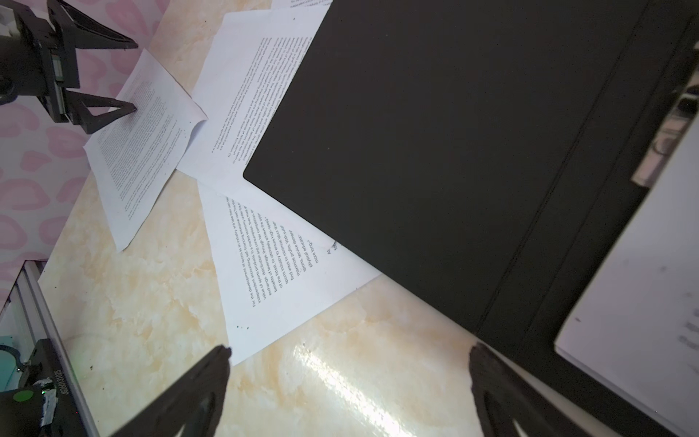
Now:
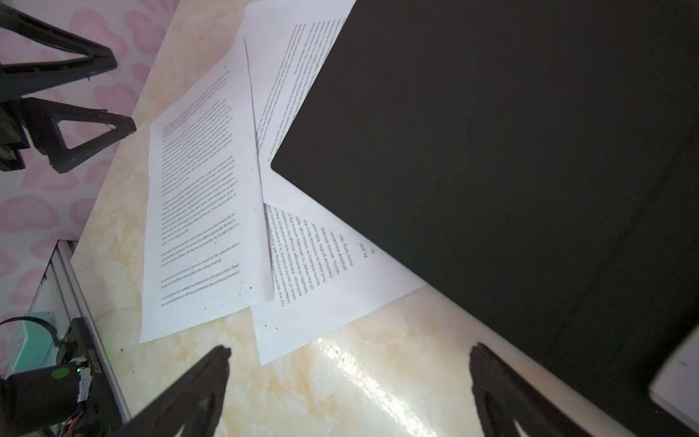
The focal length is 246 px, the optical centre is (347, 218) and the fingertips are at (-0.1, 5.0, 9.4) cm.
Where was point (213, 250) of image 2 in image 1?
[186, 258]
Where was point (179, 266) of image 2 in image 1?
[152, 276]
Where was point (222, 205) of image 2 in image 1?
[192, 213]
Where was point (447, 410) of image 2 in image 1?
[401, 386]
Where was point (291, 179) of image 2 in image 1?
[265, 189]
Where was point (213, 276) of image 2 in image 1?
[186, 283]
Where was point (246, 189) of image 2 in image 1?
[214, 196]
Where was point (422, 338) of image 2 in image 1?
[378, 323]
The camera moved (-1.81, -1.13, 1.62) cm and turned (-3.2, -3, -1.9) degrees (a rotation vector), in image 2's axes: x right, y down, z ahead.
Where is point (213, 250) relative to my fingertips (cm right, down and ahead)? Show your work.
In image 1: (186, 258)
Lens distortion: small
Corrected for the turn = (186, 258) rotated by (3.2, 3, 1.9) degrees = (204, 238)
Shift in y = 238 - 250 = -12 px
Pixels from centre = 238 - 218 = 20 px
Depth = (focal length · move down - pixels from centre · move ahead) / shift = (246 · (-1.13) - 20 · 1.62) / (-12) = (-277.98 - 32.4) / (-12) = -310.38 / (-12) = 25.9 cm
Right of the camera ≈ -14.2 cm
Down from the camera ≈ 3.1 cm
From the fingertips = (right, down, depth) - fingertips = (-14.2, 3.1, 25.9) - (-0.1, 5.0, 9.4) = (-14.1, -1.9, 16.5) cm
If I closed now, would that point be between the fingertips? no
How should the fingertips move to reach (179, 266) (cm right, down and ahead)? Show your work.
In image 1: (152, 276)
Lens distortion: small
Corrected for the turn = (152, 276) rotated by (3.2, 3, 1.9) degrees = (173, 254)
Shift in y = 254 - 266 = -12 px
Pixels from centre = 254 - 218 = 36 px
Depth = (focal length · move down - pixels from centre · move ahead) / shift = (246 · (-1.13) - 36 · 1.62) / (-12) = (-277.98 - 58.32) / (-12) = -336.3 / (-12) = 28.0 cm
Right of the camera ≈ -19.2 cm
Down from the camera ≈ 5.0 cm
From the fingertips = (right, down, depth) - fingertips = (-19.2, 5.0, 28.0) - (-0.1, 5.0, 9.4) = (-19.1, 0.0, 18.6) cm
If I closed now, would that point be between the fingertips? no
